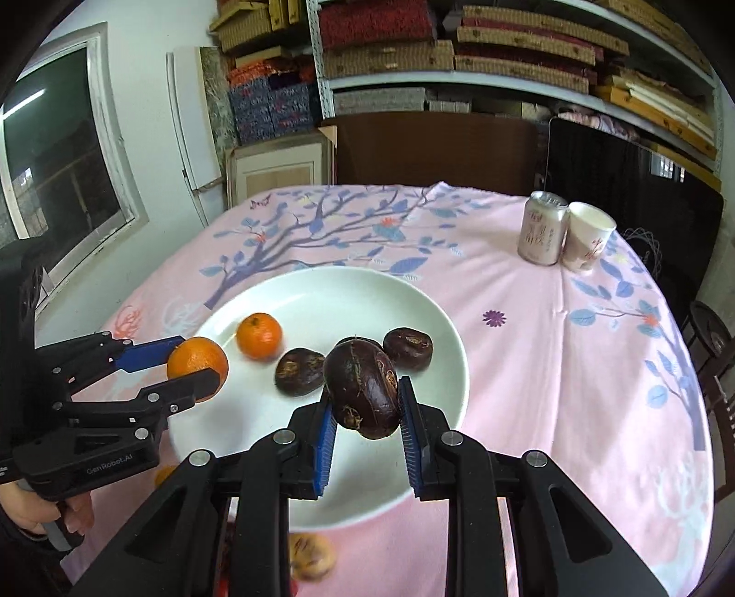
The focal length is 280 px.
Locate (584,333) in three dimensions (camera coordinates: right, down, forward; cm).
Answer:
(23.0, 2.1, 23.9)

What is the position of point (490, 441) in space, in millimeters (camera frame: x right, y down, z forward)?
(92, 97, 185)

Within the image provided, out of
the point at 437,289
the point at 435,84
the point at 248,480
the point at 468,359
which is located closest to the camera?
the point at 248,480

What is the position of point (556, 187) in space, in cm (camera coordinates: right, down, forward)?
(67.4, -45.5, 78.2)

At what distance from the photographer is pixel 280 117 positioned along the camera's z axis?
112.4 centimetres

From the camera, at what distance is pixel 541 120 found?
0.77 meters

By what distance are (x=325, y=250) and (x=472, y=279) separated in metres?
0.21

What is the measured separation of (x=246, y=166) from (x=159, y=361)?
138.2 centimetres

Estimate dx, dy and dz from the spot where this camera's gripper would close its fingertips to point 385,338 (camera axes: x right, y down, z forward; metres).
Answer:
(0.012, -0.016, 0.107)

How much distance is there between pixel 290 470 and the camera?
65mm

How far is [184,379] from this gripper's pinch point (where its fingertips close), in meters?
0.11

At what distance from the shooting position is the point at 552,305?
0.911 feet

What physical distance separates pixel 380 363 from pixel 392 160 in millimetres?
1131

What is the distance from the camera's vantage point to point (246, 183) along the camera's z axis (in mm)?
1241

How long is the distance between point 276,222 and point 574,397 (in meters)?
0.53

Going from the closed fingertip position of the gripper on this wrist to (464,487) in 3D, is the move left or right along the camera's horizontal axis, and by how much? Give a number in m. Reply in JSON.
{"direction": "right", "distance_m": 0.021}

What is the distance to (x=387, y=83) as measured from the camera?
0.89 metres

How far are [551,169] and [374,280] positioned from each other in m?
0.92

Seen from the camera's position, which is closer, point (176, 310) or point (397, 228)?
point (176, 310)

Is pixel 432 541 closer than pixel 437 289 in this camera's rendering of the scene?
Yes

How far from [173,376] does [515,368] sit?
0.27 metres

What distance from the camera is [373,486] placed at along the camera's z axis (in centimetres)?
15.9

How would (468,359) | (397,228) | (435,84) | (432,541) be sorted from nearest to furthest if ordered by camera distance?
(432,541)
(468,359)
(397,228)
(435,84)

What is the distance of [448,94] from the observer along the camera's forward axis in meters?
0.88

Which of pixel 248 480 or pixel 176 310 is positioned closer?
pixel 248 480

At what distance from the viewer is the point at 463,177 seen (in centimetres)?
98.1

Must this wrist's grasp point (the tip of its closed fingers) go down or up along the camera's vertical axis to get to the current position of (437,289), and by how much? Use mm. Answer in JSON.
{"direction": "up", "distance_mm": 64}
